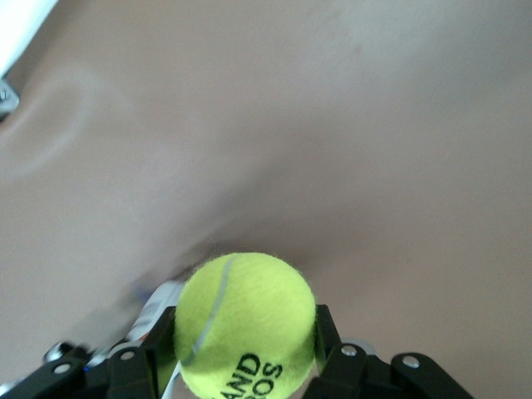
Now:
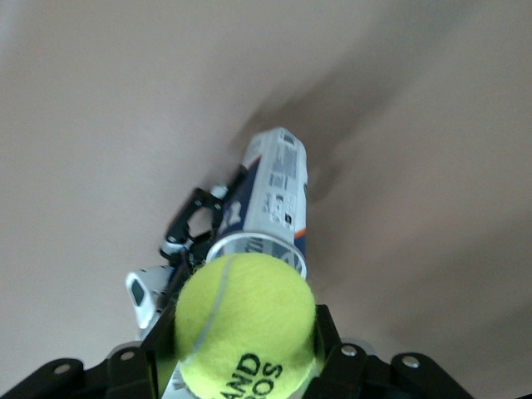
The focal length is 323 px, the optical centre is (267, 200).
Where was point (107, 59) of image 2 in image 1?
[109, 196]
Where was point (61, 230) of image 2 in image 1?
[21, 304]
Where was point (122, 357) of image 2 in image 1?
on the gripper
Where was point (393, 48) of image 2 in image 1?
[313, 244]
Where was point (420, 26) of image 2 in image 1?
[333, 235]
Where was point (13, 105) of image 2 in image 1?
[25, 206]
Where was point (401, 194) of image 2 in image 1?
hidden
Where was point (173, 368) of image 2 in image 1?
on the gripper
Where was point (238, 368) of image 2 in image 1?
moved
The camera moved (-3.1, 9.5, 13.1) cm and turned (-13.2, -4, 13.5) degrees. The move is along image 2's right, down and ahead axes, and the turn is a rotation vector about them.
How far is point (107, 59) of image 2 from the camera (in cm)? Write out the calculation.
Same point in image 1: (109, 196)
Lens distortion: small
With the camera's turn undone = (109, 196) rotated by (13.2, 4, -13.5) degrees = (128, 157)
Shift in y = 157 - 59 = 98 px
Pixels from centre = 157 - 200 = -43 px
Depth = (focal length · move down - pixels from centre · move ahead) / shift = (323 · 9.5 - (-43) · 13.1) / 98 = (3068.5 - (-563.3)) / 98 = 3631.8 / 98 = 37.1 cm
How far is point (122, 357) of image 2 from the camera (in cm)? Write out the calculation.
Same point in image 1: it moves with the camera, so can't triangulate
Depth by eye ≈ 10.9 cm
